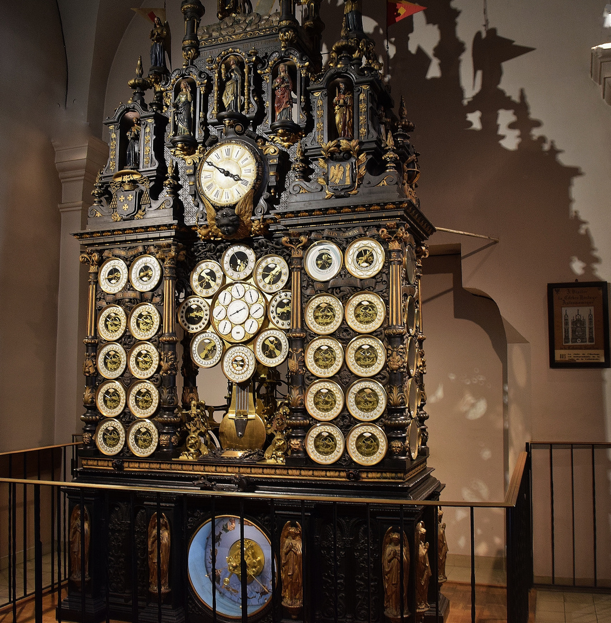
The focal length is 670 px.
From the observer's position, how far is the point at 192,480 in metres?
5.82

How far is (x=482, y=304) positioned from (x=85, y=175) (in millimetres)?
5219

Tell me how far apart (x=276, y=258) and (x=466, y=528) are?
4.10 m

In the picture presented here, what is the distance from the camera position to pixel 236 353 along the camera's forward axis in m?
5.95

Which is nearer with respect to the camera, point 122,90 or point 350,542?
point 350,542

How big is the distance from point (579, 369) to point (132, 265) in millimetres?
4657

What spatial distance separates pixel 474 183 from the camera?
24.6ft

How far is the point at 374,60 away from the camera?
6160mm

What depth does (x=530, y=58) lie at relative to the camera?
7363 millimetres

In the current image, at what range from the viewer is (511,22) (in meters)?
7.48

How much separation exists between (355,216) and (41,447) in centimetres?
449

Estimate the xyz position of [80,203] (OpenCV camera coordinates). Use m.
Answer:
(-2.85, -1.37, 8.50)

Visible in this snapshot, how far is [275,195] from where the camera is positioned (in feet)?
19.6

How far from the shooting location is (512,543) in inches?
151

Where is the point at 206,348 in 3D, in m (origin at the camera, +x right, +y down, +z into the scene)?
(-0.90, 0.33, 6.05)

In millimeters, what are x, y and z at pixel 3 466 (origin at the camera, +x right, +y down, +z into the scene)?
(-3357, 1722, 7438)

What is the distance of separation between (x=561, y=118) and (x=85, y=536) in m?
6.37

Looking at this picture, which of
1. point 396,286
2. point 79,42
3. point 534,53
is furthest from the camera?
point 79,42

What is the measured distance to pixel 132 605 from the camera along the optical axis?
5.19 metres

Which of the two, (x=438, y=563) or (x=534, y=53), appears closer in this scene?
(x=438, y=563)

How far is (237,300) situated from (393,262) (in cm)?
149

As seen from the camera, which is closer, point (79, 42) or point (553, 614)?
point (553, 614)

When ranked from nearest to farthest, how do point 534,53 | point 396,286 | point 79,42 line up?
point 396,286 < point 534,53 < point 79,42
